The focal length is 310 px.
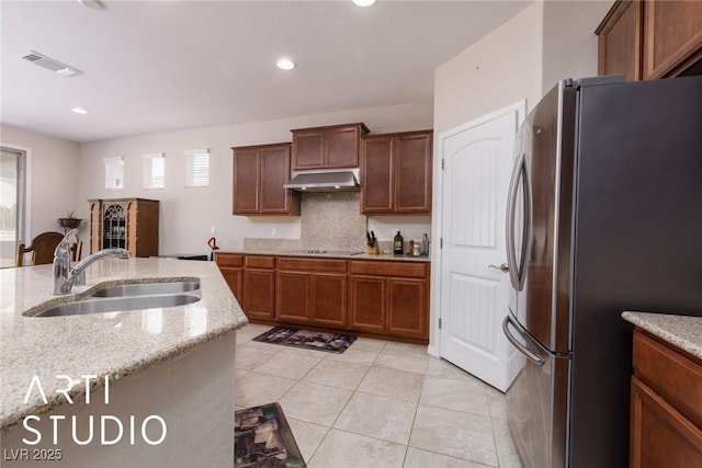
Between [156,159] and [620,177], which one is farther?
[156,159]

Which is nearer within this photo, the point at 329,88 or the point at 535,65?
the point at 535,65

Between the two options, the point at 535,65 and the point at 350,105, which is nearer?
the point at 535,65

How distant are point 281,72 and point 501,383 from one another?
3.31 metres

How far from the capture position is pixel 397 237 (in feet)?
11.7

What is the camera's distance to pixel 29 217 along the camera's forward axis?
4.80 metres

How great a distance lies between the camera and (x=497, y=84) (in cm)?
230

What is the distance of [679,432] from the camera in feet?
2.83

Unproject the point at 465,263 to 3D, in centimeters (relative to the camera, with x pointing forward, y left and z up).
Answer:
(253, -95, -24)

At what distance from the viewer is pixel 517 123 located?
2.12 metres

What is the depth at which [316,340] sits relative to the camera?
3.21 metres

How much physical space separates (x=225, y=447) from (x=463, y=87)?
2.89 metres

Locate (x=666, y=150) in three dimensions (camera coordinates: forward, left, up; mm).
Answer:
(1105, -1137, 301)

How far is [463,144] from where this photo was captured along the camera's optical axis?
256 centimetres

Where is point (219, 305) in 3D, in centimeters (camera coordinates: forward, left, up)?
(110, 47, -26)

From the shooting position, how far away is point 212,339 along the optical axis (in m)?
0.81

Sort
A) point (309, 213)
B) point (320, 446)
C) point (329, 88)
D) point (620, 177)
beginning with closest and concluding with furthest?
1. point (620, 177)
2. point (320, 446)
3. point (329, 88)
4. point (309, 213)

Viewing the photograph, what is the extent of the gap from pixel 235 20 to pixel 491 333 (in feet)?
9.93

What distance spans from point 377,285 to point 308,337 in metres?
0.94

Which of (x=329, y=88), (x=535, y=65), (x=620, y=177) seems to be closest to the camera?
(x=620, y=177)

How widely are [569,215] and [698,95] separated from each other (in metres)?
0.58

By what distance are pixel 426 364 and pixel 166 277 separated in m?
2.15

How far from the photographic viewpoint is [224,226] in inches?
181
